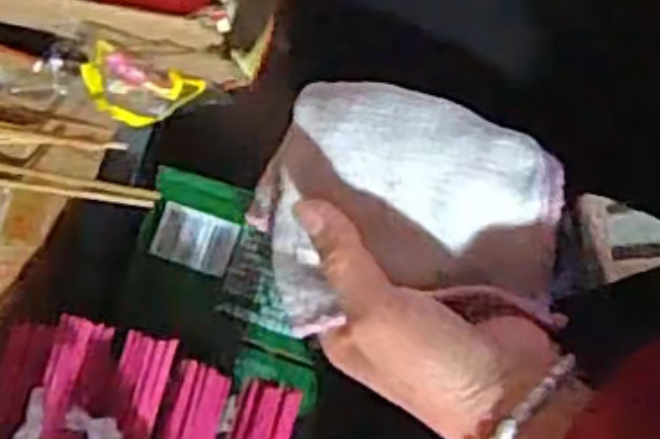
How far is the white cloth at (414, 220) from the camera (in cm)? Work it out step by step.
Endpoints: (252, 208), (563, 208)
Physical size ≈ 13.2 cm
Size in the image = 563 - 252 = 311 px
Focal length ≈ 1020 px
Depth = focal length · physical size / size in the image = 1020 · 13.2 / 311 = 43.3 cm
